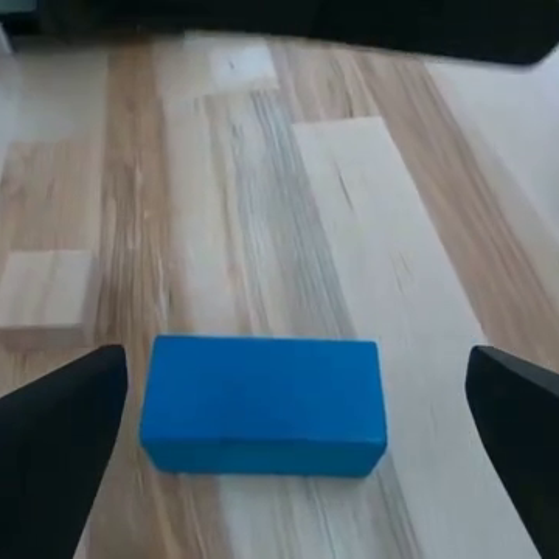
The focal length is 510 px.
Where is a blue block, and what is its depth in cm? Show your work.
Pixel: (264, 406)
Opposite edges: (144, 403), (384, 409)
Size in pixels = sqrt((384 - 144)^2 + (409 - 403)^2) = 240 px
Real size: about 5.9 cm
Distance from the camera = focal length * real size / size in pixels = 510 * 5.9 / 240 = 12.5 cm
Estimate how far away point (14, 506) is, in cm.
6.6
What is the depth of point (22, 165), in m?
0.221
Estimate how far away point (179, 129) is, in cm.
23.4
